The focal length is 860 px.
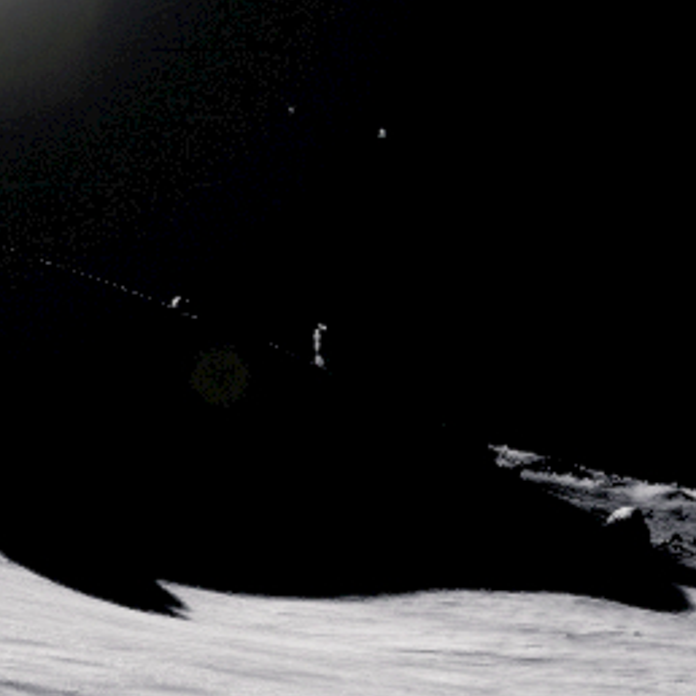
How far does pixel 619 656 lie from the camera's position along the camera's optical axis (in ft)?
84.3

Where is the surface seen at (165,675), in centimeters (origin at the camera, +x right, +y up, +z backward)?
(-176, -320, -776)

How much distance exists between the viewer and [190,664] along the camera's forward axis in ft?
30.1

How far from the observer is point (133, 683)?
6.75m

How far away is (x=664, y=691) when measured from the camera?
18.3 m

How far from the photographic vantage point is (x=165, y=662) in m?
8.97

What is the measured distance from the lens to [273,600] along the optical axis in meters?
30.4

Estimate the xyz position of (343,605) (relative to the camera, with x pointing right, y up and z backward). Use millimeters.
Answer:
(-169, -10159, -31805)

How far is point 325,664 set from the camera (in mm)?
13162

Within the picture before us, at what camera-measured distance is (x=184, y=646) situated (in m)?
11.9

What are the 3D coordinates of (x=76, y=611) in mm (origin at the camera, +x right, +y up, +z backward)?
(-4986, -4922, -14944)

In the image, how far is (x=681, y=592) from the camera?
198 feet
